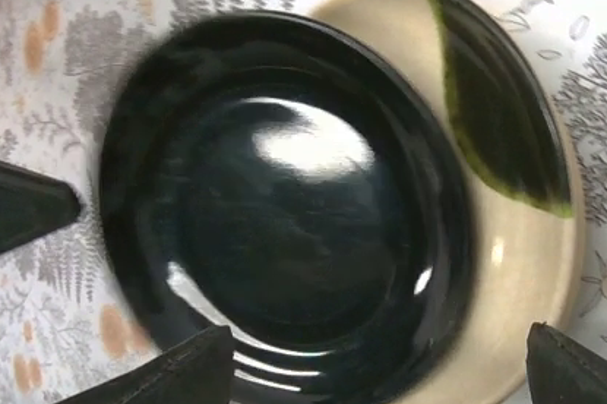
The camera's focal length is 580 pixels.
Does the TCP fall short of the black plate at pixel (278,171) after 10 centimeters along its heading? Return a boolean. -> false
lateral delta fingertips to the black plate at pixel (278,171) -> left by 3.7 centimeters
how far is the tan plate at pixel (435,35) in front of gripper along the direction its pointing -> 7.6 centimeters
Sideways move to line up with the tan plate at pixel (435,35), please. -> right by 1.5 centimeters
